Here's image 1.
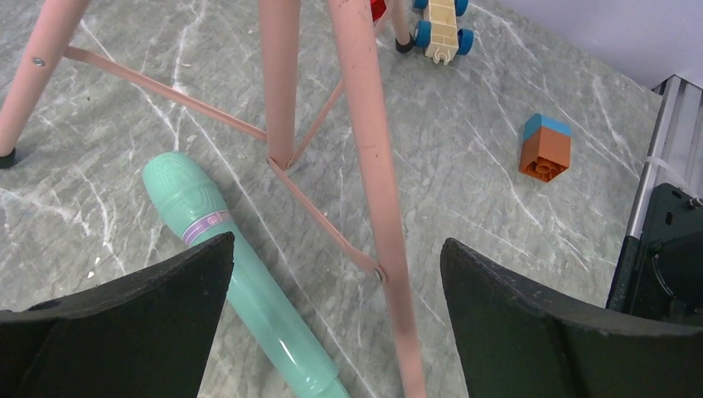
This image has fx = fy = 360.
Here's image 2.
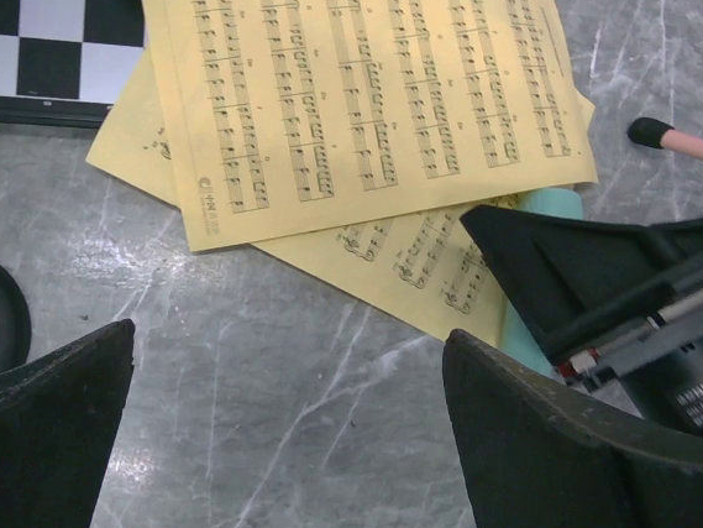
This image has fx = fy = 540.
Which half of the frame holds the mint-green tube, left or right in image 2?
Right
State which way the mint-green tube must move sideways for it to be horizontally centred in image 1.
Right
